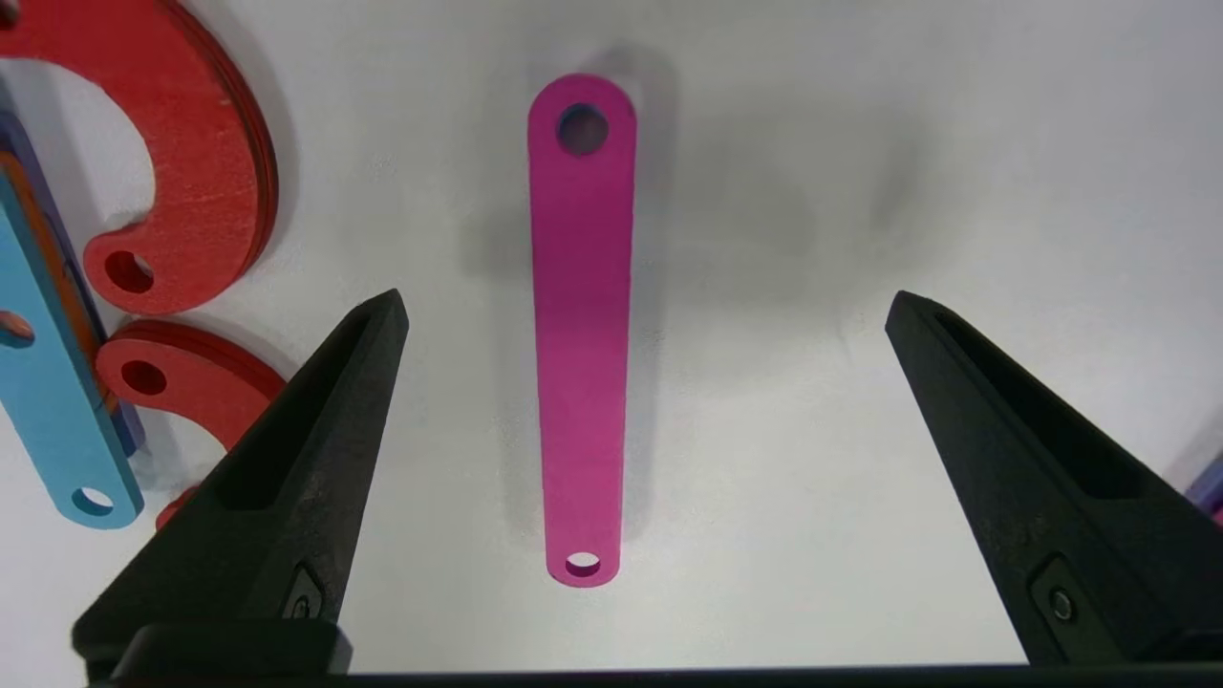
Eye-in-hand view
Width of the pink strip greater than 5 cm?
nope

